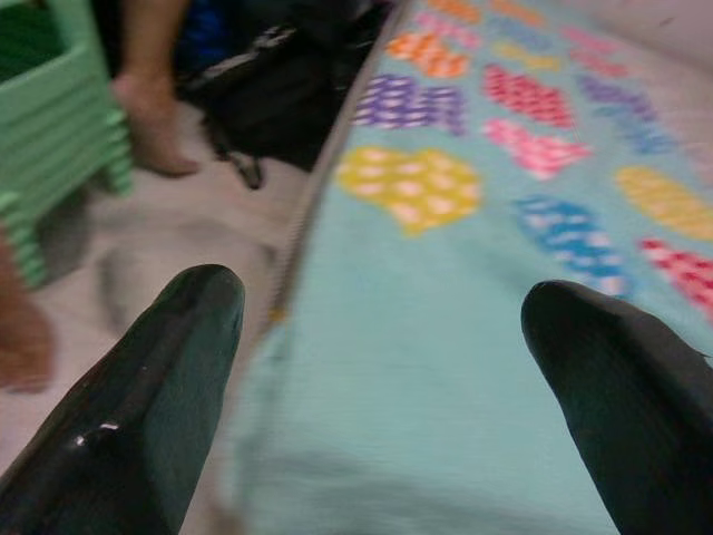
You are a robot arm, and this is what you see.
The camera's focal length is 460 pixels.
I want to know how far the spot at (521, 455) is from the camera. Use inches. The camera is 9.7 in from the spot at (521, 455).
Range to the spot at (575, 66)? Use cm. 86.7 cm.
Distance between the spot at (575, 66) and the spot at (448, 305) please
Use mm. ~778 mm
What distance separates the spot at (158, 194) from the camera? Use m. Somewhere near 0.900 m.
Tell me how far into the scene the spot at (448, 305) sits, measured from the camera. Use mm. Its depth is about 302 mm.
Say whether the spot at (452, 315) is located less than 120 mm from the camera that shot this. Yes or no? No
